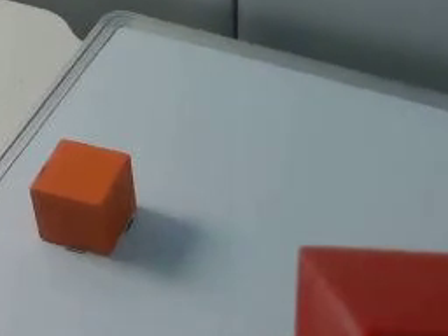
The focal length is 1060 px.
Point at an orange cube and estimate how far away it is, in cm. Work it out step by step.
Location: (83, 193)
Opposite edges: (71, 248), (96, 146)
Span in the image = sqrt((96 - 71)**2 + (248 - 146)**2) = 105 px
Real span ~ 6.9 cm
Distance = focal length * real span / span in the image = 1060 * 6.9 / 105 = 69.7 cm
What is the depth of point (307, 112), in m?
0.788
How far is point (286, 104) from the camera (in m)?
0.795
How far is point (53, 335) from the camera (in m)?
0.656
